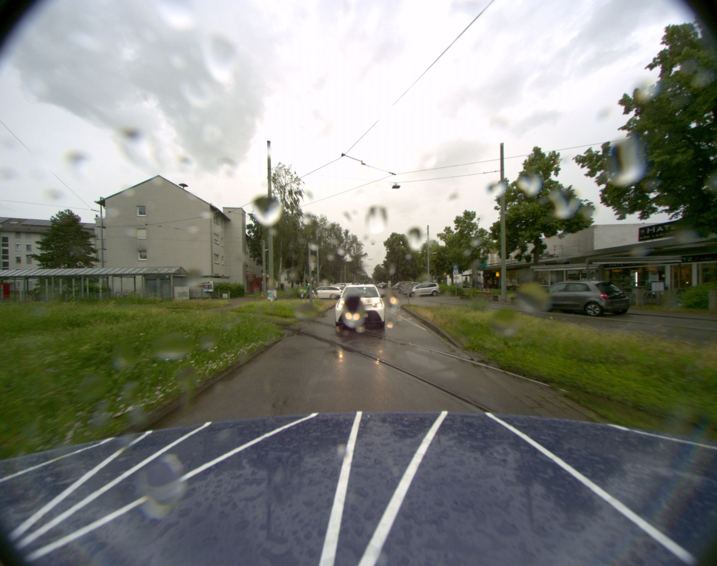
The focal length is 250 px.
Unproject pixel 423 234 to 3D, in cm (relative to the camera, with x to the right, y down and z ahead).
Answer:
(1043, -842, 4148)

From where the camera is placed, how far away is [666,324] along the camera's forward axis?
899 centimetres

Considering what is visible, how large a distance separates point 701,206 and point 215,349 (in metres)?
18.5

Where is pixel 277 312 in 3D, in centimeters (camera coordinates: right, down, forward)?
(-435, 141, 1336)

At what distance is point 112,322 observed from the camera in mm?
10407

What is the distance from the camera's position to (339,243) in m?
60.8

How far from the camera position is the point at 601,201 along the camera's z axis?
1536cm

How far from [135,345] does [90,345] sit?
811 millimetres

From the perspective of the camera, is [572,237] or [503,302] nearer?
[503,302]

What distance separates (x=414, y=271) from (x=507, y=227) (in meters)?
42.8

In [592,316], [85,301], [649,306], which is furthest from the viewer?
[85,301]

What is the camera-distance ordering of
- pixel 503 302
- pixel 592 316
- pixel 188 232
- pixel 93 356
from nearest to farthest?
1. pixel 93 356
2. pixel 592 316
3. pixel 503 302
4. pixel 188 232

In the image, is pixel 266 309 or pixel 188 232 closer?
pixel 266 309

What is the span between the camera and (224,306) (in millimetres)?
18615

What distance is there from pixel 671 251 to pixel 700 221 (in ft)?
31.0

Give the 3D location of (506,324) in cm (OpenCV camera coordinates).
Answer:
(397, 104, 681)

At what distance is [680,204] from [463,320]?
11739 millimetres

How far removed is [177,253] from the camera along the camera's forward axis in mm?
30620

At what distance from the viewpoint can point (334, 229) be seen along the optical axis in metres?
55.3

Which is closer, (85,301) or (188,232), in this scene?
(85,301)

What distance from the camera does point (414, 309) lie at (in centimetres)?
1312

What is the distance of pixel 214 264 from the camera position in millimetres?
32152

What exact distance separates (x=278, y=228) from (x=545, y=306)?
27.3m
